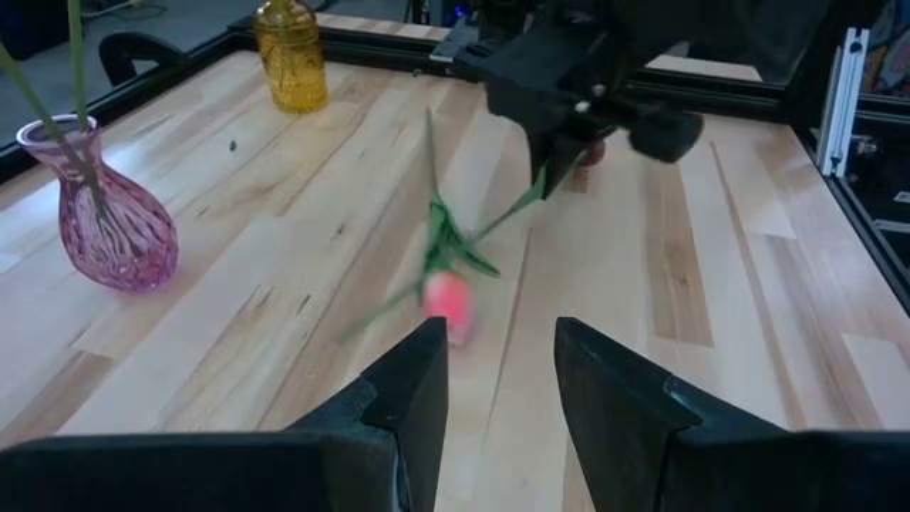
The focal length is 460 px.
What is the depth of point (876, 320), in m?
0.322
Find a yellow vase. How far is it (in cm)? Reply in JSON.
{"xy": [286, 26], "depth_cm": 46.0}
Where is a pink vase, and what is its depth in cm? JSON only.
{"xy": [118, 233], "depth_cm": 27.7}
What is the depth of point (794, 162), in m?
0.476
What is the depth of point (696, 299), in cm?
33.0
